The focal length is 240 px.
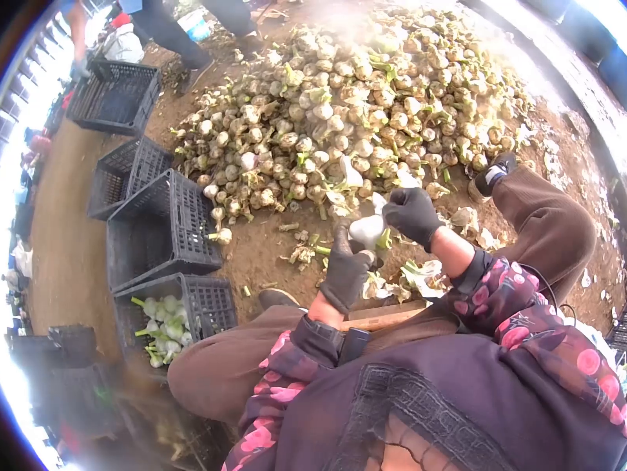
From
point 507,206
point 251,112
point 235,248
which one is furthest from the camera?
point 235,248

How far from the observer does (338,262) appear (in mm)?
356

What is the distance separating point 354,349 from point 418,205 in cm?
23.7

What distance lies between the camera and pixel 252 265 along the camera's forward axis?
772 millimetres

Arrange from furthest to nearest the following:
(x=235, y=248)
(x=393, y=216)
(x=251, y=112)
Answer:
(x=235, y=248)
(x=251, y=112)
(x=393, y=216)

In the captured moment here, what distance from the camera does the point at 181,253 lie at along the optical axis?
1.948 ft

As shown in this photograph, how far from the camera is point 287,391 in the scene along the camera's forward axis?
10.84 inches

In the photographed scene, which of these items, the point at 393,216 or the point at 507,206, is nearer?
the point at 393,216

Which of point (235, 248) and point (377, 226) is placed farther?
point (235, 248)

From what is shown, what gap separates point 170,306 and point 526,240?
1.055m

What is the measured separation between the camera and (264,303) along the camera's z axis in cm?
71.3

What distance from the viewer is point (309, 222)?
0.751 meters

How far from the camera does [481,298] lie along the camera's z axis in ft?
0.893

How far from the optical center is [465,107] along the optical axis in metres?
0.568

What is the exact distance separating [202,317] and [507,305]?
672 millimetres

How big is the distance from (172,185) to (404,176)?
2.265 feet

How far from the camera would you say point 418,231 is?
341mm

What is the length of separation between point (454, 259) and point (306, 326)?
237 millimetres

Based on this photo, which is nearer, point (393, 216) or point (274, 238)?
point (393, 216)

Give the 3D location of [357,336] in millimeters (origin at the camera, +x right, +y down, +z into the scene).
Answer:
(62, 147, 327)

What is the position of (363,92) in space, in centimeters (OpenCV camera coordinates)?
(12.9, -40.8, 58.8)

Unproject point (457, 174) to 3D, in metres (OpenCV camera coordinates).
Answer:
(0.454, -0.200, 0.656)

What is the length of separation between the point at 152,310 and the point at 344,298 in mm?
841
